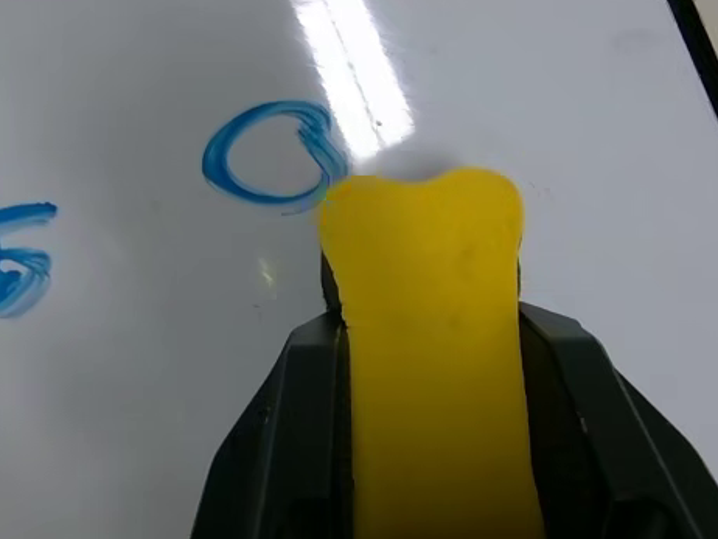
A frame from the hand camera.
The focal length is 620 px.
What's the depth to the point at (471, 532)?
7.5 centimetres.

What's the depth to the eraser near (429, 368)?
8.1 centimetres.

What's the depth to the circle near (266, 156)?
11.6 centimetres.

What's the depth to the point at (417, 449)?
7.7 centimetres.

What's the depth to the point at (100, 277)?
11.5 centimetres.

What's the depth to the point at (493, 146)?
11.7 centimetres.

